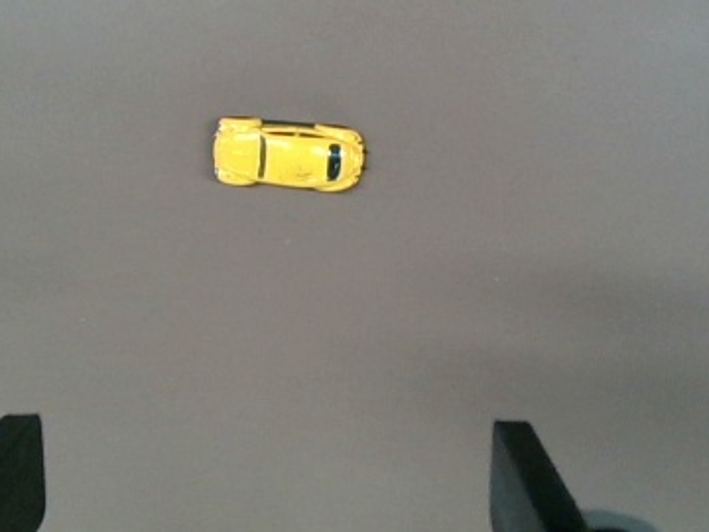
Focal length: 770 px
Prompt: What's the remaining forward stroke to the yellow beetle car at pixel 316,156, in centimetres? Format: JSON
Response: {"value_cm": 36.5}

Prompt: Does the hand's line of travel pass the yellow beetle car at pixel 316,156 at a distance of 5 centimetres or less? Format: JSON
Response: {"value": true}

